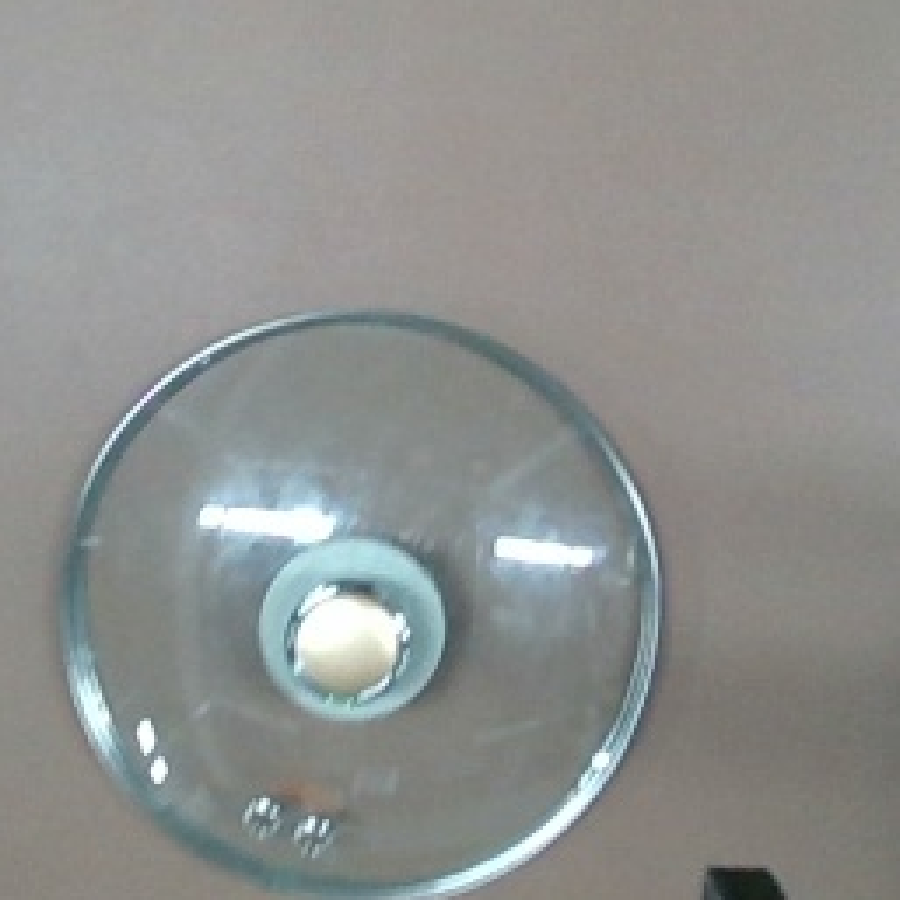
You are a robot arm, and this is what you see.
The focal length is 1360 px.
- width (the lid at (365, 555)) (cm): 24
